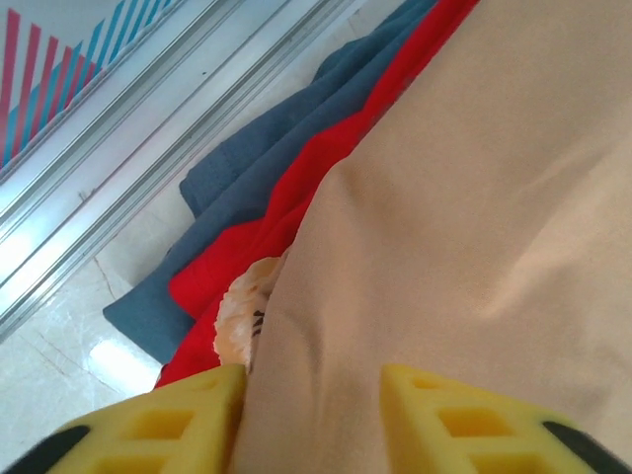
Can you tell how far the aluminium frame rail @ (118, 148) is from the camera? about 17.4 centimeters
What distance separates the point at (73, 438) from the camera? about 6.0 centimeters
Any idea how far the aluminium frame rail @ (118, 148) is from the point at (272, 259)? about 10.2 centimeters
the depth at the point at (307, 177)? about 13.6 centimeters
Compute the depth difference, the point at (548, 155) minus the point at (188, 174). about -5.8 centimeters
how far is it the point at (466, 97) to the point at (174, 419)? about 10.4 centimeters
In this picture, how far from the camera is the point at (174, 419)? about 7.1 centimeters
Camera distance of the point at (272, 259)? about 12.3 centimeters
